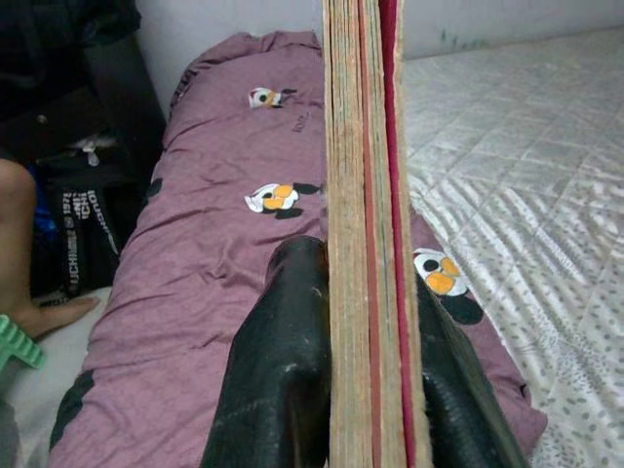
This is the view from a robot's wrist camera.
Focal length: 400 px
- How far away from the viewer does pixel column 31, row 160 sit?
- around 105.1 centimeters
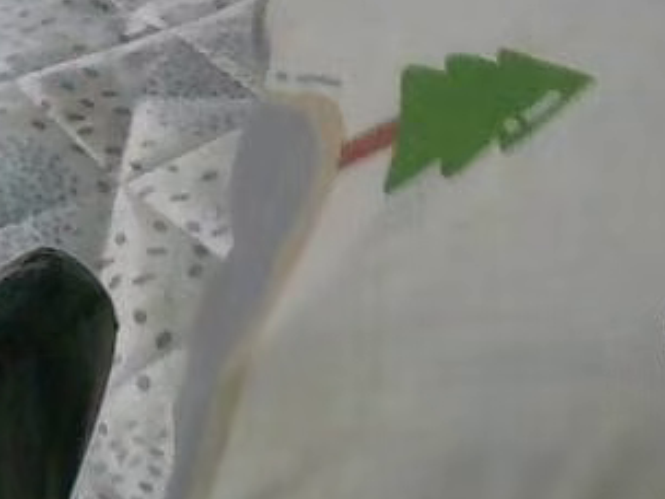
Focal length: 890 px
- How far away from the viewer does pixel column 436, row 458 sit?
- around 16.7 centimeters
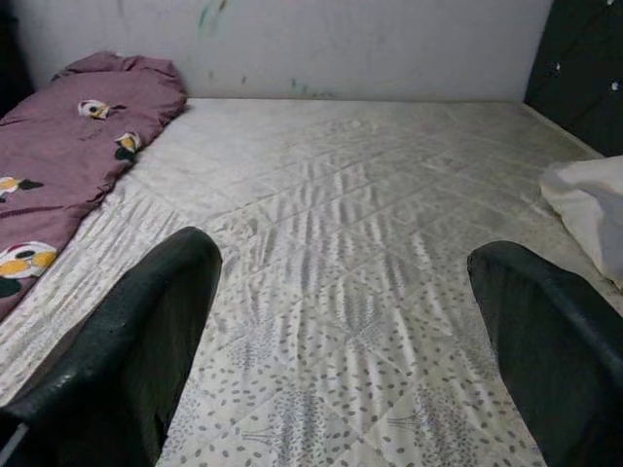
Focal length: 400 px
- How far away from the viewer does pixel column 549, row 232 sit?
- around 76.8 centimeters
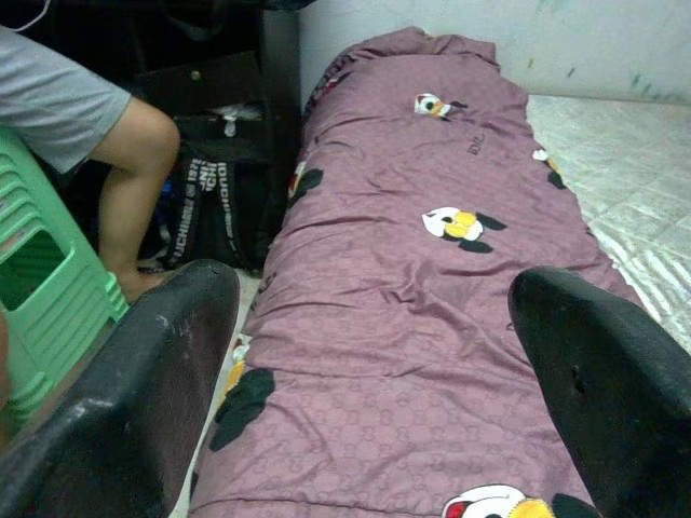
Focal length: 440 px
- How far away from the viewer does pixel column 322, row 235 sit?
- around 69.2 centimeters
